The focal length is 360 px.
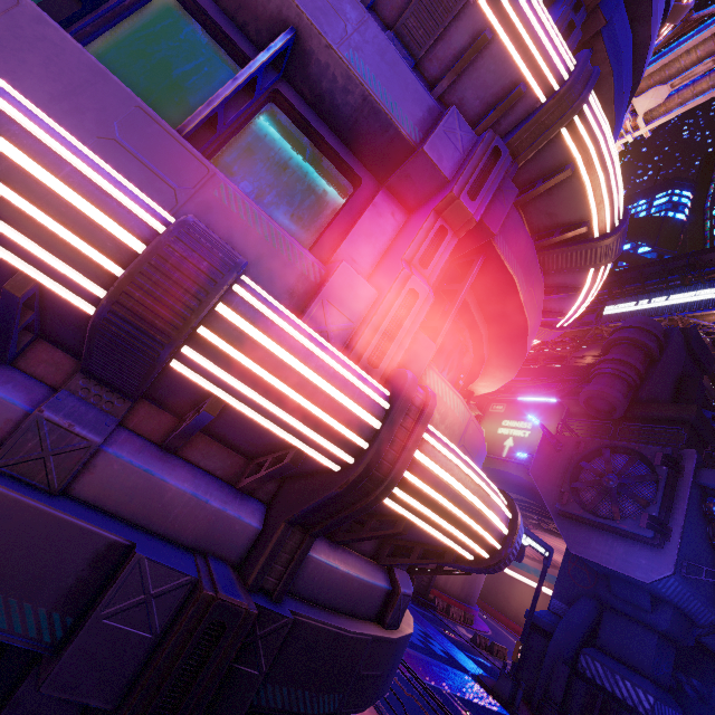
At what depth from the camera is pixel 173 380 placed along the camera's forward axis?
231 centimetres

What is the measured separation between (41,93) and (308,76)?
2.21m

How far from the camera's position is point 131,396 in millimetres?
2533

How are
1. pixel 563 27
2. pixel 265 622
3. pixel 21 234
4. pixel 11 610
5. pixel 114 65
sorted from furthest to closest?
1. pixel 563 27
2. pixel 114 65
3. pixel 265 622
4. pixel 11 610
5. pixel 21 234

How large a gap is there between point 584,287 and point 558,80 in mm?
3171

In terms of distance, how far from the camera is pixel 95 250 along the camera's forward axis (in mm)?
1781

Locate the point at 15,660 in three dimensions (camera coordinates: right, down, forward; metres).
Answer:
(-2.23, 1.97, 2.33)

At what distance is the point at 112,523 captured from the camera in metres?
2.31

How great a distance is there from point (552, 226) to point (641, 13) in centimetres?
616

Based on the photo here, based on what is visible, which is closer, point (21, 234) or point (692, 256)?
point (21, 234)

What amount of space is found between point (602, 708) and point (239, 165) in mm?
22980

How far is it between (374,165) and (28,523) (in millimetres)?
4078

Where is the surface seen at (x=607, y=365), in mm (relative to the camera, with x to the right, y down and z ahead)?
(16839, 565, 24109)

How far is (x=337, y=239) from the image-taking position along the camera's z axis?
3.70 meters

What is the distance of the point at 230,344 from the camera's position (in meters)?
2.09

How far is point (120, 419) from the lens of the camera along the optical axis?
8.37ft

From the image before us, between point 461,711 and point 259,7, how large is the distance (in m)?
19.1

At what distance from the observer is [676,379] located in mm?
25672

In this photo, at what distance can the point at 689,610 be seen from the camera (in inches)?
625

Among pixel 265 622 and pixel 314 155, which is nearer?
pixel 265 622

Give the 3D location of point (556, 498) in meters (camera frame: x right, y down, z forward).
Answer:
(10.74, 7.61, 19.25)

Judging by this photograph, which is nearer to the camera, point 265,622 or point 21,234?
point 21,234

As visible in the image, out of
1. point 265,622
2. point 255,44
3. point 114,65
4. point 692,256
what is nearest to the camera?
point 265,622
